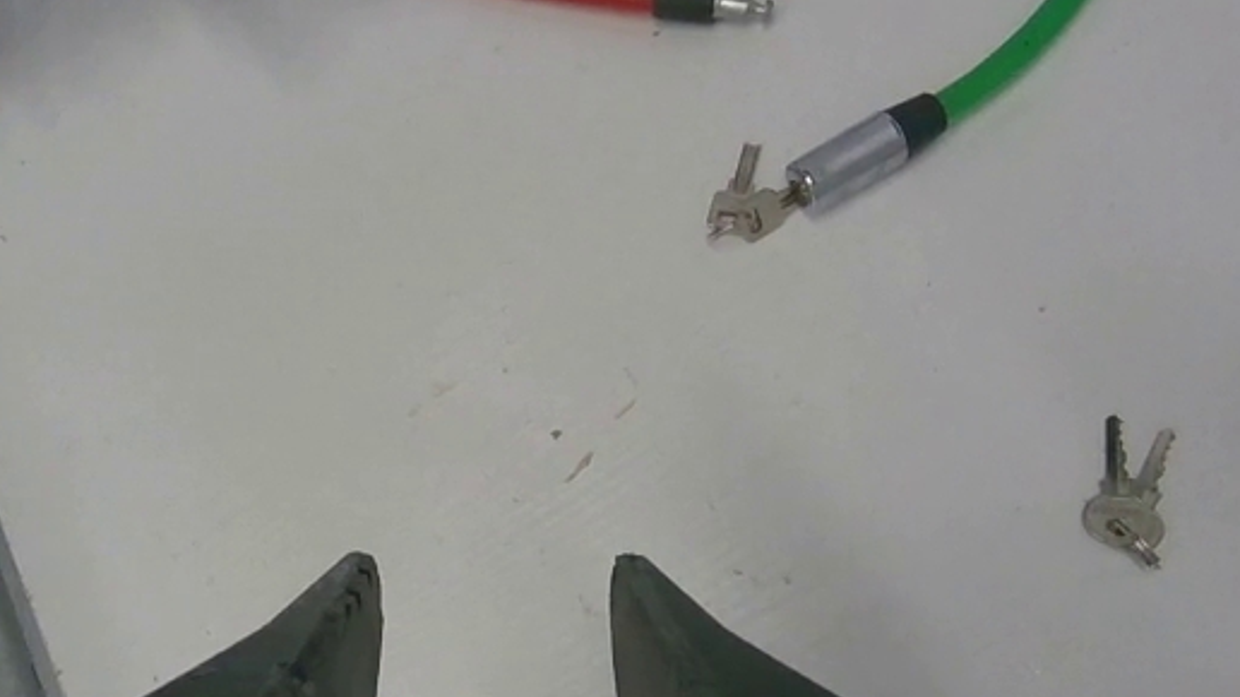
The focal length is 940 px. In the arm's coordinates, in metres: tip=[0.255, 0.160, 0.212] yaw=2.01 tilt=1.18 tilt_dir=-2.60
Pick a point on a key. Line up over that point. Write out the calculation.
Key: pixel (746, 212)
Going straight down, the gripper lands at: (642, 666)
Gap right in the picture ≈ 0.048 m
Gap up in the picture ≈ 0.168 m
Picture right, in the arm's axes = (cos(yaw), sin(yaw)) = (cos(2.01), sin(2.01)) = (-0.425, 0.905)
Picture up, in the arm's axes = (-sin(yaw), cos(yaw)) = (-0.905, -0.425)
Move = gap right * picture right + gap up * picture up = 0.048 * (-0.425, 0.905) + 0.168 * (-0.905, -0.425) = (-0.172, -0.028) m
New position = tip + move = (0.255, 0.160) + (-0.172, -0.028) = (0.083, 0.132) m
Distance to move = sqrt((-0.172)^2 + (-0.028)^2) = 0.174 m
Lined up already (within 0.02 m)? 0.174 >= 0.02, so no
